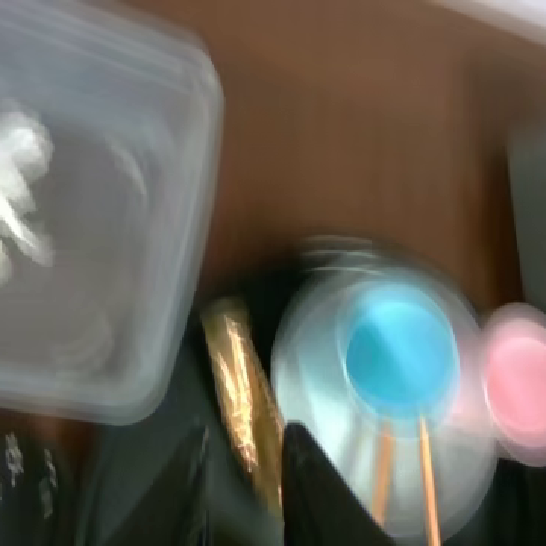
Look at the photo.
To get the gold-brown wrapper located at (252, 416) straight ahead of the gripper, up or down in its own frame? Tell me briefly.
It's down.
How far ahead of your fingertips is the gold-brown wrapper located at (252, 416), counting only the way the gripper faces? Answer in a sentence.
In the pointing direction, the distance still to close between the jaws and the gold-brown wrapper located at (252, 416) is 0.181 m.
